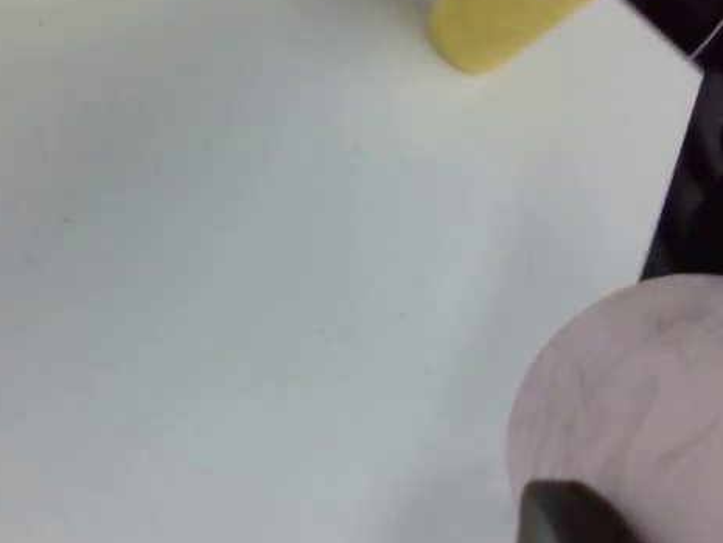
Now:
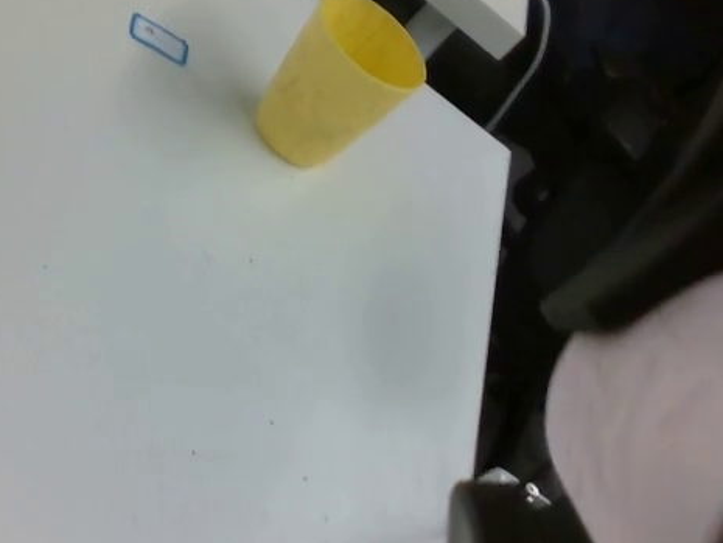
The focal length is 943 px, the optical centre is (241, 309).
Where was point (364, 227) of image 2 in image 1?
[527, 141]
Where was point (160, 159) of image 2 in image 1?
[323, 53]
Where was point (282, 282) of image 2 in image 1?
[429, 184]
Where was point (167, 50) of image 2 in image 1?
out of view
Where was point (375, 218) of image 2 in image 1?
[541, 132]
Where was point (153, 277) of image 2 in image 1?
[299, 164]
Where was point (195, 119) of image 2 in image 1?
[364, 16]
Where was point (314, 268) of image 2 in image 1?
[466, 174]
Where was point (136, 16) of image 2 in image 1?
out of view
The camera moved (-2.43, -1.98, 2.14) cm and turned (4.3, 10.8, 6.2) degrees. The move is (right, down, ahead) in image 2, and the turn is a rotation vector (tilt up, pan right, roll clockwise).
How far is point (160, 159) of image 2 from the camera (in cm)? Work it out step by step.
Match in image 1: (323, 53)
Lens distortion: small
With the camera's turn undone = (323, 53) rotated by (-4.3, -10.8, -6.2) degrees = (121, 129)
Parallax in x = 121 - 160 = -39 px
Pixels from centre = 121 - 241 = -120 px
Depth = (focal length × move right - pixels from centre × move ahead) / parallax = (943 × (-2.43) - (-120) × 2.14) / (-39) = (-2291.49 - (-256.8)) / (-39) = -2034.69 / (-39) = 52.2 cm
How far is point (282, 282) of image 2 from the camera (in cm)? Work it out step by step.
Match in image 1: (429, 184)
Lens distortion: small
With the camera's turn undone = (429, 184) rotated by (-4.3, -10.8, -6.2) degrees = (238, 248)
Parallax in x = 238 - 282 = -44 px
Pixels from centre = 238 - 241 = -3 px
Depth = (focal length × move right - pixels from centre × move ahead) / parallax = (943 × (-2.43) - (-3) × 2.14) / (-44) = (-2291.49 - (-6.42)) / (-44) = -2285.07 / (-44) = 51.9 cm
